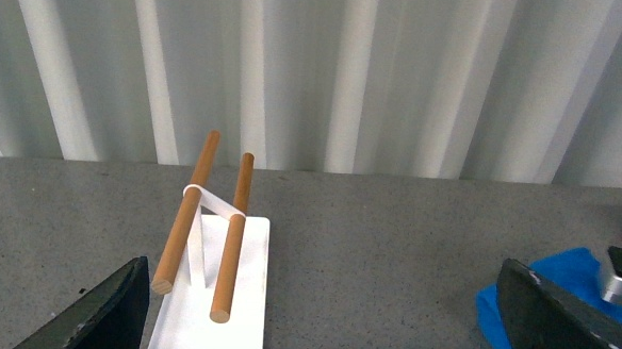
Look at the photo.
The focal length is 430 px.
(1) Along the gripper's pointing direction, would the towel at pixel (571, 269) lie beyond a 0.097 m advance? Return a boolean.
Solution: True
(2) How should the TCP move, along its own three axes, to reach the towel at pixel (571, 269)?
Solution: The gripper should go 0.251 m to the right, 0.184 m down and 0.211 m forward.
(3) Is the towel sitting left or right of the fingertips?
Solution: Right, that's it.
